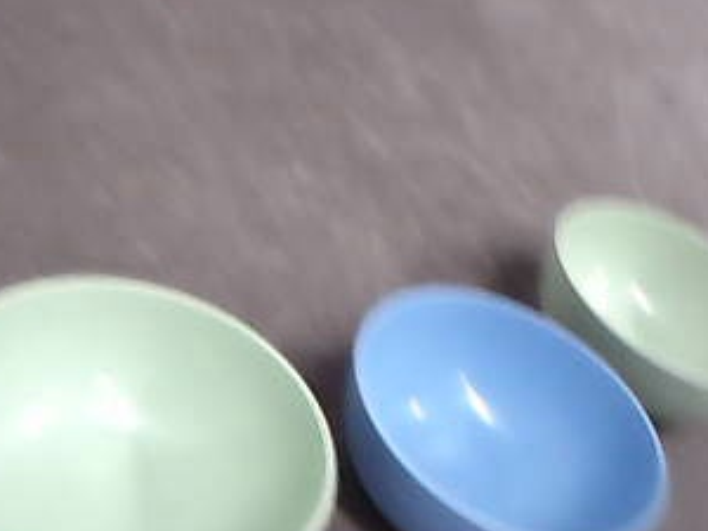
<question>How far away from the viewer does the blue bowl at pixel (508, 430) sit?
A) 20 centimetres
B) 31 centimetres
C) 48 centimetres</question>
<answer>C) 48 centimetres</answer>
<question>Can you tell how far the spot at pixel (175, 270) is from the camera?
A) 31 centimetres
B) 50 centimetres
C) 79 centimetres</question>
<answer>B) 50 centimetres</answer>
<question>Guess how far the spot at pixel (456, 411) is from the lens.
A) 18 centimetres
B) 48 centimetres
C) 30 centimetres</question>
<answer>B) 48 centimetres</answer>
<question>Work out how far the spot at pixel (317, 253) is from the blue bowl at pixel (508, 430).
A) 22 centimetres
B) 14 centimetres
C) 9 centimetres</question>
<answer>B) 14 centimetres</answer>
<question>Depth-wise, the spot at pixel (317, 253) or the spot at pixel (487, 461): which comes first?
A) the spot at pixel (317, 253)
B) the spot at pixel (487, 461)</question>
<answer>B) the spot at pixel (487, 461)</answer>
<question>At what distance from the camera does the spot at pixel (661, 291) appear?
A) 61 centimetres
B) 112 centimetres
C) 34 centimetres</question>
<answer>A) 61 centimetres</answer>
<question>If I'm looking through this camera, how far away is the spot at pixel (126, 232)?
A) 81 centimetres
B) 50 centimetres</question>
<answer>B) 50 centimetres</answer>
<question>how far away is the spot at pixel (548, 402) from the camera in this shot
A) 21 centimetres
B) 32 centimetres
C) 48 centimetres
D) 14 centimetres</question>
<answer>C) 48 centimetres</answer>
